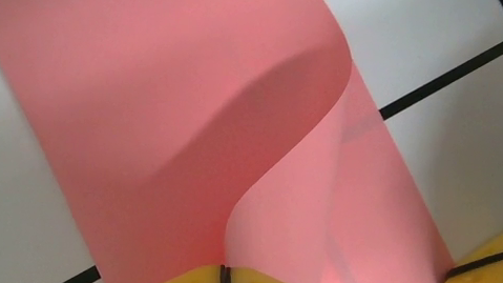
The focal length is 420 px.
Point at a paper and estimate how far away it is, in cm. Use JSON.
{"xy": [169, 45], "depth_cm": 12.6}
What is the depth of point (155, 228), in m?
0.119
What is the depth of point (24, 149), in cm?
11.6
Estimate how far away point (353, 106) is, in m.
0.133
